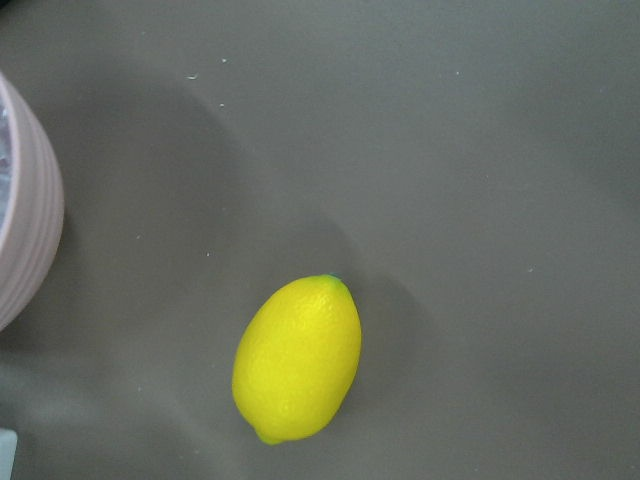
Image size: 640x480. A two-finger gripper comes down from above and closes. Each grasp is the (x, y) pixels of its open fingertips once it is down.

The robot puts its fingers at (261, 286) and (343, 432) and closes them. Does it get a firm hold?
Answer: Yes

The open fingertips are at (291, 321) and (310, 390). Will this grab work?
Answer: No

